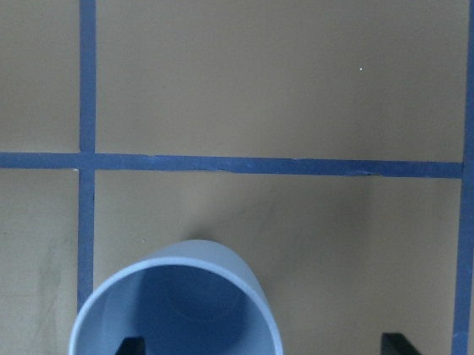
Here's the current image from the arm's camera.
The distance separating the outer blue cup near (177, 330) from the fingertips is 8 cm.
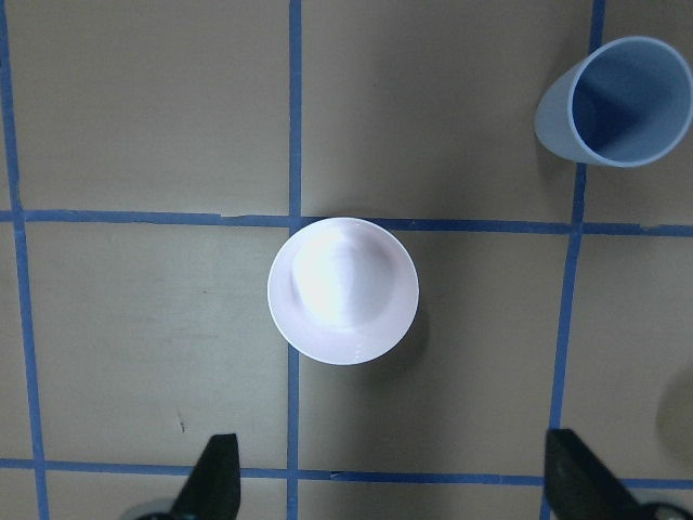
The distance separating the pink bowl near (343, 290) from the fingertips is 28 cm.
